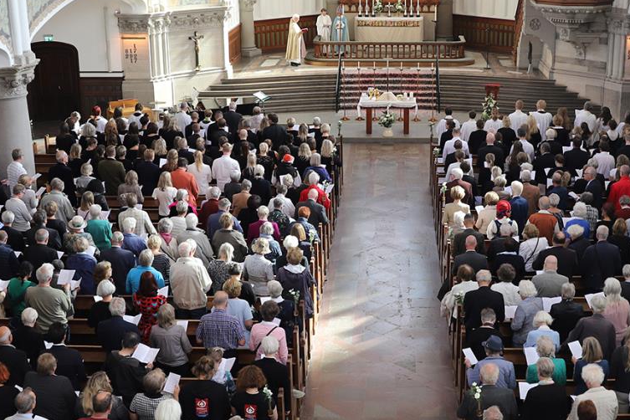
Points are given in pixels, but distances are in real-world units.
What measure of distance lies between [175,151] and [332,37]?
17.3 meters

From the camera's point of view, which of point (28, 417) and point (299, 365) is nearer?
point (28, 417)

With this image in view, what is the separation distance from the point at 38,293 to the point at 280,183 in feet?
15.2

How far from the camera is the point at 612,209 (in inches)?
510

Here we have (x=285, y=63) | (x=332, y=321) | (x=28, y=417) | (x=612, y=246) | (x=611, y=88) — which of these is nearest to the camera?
(x=28, y=417)

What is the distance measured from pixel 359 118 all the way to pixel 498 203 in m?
12.6

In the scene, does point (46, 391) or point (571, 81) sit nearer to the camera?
point (46, 391)

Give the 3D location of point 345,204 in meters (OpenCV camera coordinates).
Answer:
(0.60, -0.11, 18.19)

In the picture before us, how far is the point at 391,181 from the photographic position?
19618mm

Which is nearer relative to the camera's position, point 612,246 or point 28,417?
point 28,417

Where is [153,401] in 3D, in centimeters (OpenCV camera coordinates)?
(-124, 148, 765)

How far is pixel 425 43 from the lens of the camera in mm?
28982

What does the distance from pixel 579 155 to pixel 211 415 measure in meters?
8.98

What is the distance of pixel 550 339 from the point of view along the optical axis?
784 centimetres

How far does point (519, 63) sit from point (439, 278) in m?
14.5

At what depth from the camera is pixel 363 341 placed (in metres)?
12.5

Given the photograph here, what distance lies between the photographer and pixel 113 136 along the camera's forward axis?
635 inches

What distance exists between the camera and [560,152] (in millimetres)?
15520

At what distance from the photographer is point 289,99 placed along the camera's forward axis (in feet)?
86.4

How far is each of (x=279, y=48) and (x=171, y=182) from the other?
60.6ft

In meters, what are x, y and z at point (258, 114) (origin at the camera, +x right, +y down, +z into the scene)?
(-1.06, -1.85, 18.71)

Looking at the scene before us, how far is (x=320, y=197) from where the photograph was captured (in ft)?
47.0

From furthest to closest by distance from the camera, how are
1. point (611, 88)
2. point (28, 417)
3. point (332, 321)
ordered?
point (611, 88), point (332, 321), point (28, 417)
